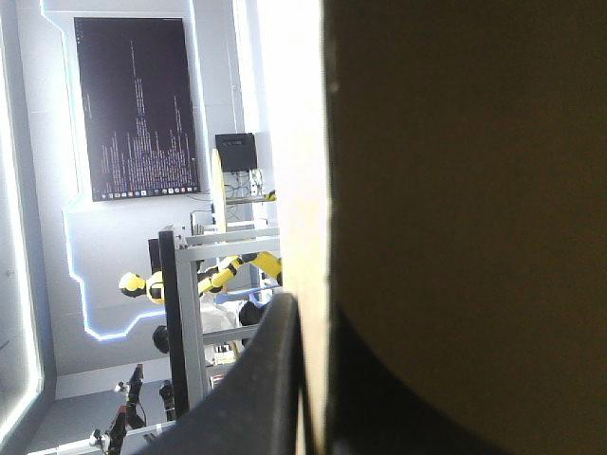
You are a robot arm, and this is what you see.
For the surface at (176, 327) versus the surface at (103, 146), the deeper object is the surface at (103, 146).
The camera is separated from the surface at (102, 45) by 3.37 metres.
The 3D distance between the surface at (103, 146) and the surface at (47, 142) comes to 0.37 metres.
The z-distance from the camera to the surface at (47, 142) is 3.23 metres.
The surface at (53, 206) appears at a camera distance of 3.18 metres.
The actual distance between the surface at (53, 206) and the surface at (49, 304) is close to 0.65 metres.
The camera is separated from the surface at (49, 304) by 3.09 metres.
